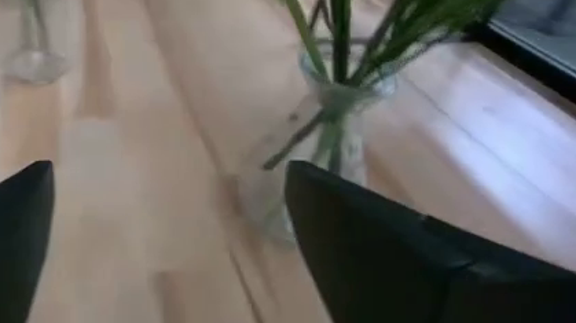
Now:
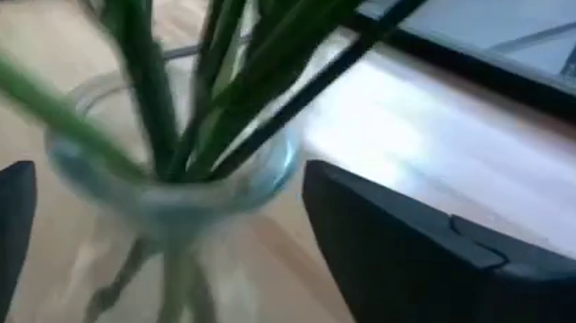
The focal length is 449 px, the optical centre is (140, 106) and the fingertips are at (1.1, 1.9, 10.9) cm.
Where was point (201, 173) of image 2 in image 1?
[354, 83]
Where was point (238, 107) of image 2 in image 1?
[378, 62]
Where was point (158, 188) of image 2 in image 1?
[336, 84]
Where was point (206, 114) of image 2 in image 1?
[363, 66]
